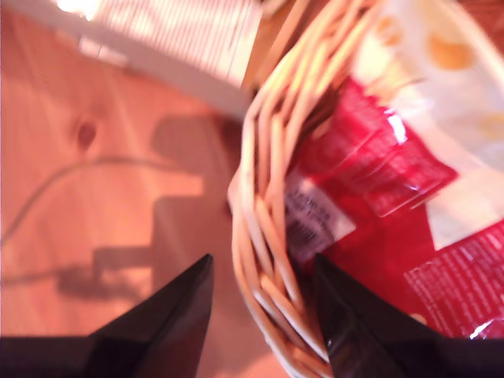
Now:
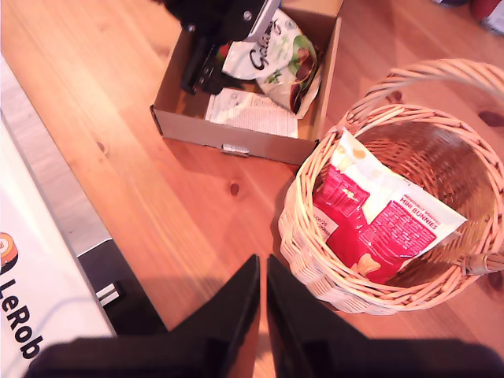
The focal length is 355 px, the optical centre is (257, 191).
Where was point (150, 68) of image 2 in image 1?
out of view
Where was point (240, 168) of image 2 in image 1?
[110, 94]
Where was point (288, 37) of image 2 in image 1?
out of view
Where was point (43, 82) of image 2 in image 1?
out of view
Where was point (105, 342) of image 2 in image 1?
on the gripper
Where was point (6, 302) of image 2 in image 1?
out of view
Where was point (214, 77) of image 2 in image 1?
out of view
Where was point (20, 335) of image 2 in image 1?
out of view
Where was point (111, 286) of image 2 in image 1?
out of view
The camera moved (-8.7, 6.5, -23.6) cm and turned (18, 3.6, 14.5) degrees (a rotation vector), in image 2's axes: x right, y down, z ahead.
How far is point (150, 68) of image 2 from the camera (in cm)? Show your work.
Match in image 1: out of view, so can't triangulate
Estimated depth ≈ 50.3 cm
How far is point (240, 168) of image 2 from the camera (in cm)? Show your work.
Match in image 1: (110, 94)
Lens distortion: small
With the camera's turn undone = (110, 94) rotated by (-18, -3.6, -14.5) degrees = (80, 248)
Shift in x = 80 - 240 = -160 px
Pixels from centre = 80 - 257 = -177 px
Depth = (focal length · move right - pixels from centre · move ahead) / shift = (355 · (-8.7) - (-177) · (-23.6)) / (-160) = (-3088.5 - 4177.2) / (-160) = -7265.7 / (-160) = 45.4 cm
